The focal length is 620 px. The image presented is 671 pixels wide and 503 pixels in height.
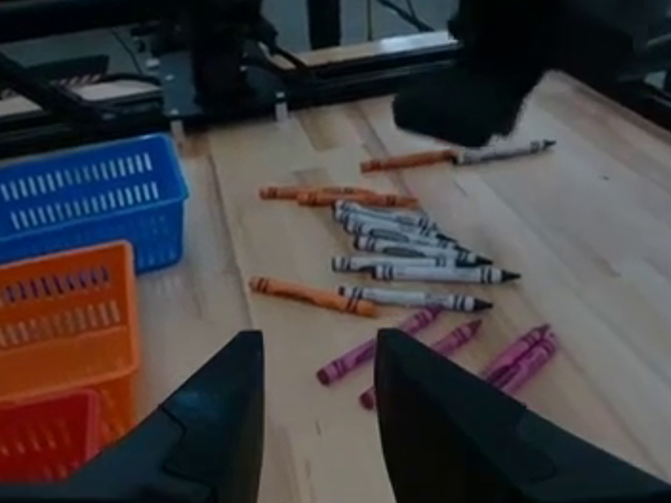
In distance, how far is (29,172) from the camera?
45.4 centimetres

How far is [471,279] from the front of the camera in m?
0.406

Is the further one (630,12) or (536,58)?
(536,58)

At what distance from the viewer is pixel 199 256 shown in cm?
44.1

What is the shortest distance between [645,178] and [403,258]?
214 millimetres

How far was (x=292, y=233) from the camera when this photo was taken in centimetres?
46.1

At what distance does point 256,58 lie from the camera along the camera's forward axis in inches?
26.24

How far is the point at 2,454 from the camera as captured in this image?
10.28 inches

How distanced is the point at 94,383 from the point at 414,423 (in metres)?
0.216

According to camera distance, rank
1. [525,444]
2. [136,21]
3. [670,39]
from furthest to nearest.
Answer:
[136,21] → [670,39] → [525,444]

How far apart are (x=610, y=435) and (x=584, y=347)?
5.9 cm

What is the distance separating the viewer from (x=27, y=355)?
1.163 ft

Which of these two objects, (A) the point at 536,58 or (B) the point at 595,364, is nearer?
(B) the point at 595,364

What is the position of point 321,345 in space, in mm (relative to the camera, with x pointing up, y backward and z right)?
(-55, -362, -9)

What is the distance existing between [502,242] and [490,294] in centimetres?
5.9

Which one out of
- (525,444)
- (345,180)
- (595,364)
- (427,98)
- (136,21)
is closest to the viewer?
(525,444)

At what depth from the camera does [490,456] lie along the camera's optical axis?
0.066m

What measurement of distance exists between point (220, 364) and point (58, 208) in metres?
0.436

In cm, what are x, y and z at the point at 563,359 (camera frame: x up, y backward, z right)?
(-5.8, -35.1, 12.1)

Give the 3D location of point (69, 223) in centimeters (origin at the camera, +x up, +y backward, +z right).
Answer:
(1.8, -37.7, -16.9)

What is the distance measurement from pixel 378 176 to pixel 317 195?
0.063 metres

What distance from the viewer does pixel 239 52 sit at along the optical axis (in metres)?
0.614

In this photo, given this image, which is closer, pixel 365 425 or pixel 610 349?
pixel 365 425
